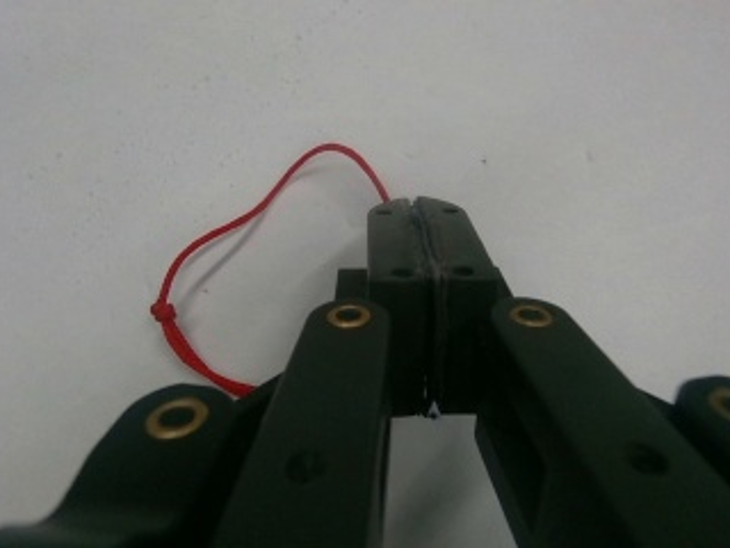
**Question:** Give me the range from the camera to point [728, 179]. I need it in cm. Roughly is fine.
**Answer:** 12 cm

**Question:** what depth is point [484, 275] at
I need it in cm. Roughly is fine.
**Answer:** 8 cm

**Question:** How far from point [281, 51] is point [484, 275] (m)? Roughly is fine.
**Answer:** 0.09 m

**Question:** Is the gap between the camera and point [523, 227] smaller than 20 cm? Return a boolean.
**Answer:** True

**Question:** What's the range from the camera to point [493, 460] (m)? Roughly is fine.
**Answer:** 0.08 m

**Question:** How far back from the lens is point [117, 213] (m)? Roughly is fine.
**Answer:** 0.12 m

